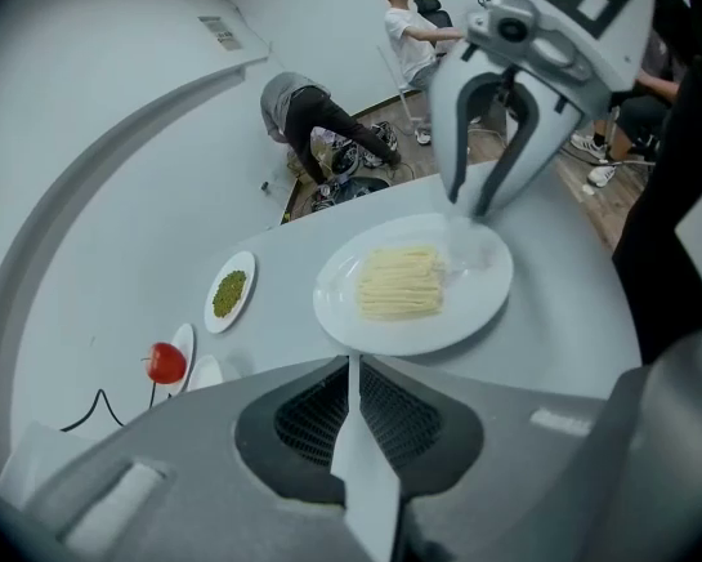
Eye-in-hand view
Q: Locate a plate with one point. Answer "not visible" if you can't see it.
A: (x=339, y=295)
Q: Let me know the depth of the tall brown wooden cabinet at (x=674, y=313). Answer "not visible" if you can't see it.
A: not visible
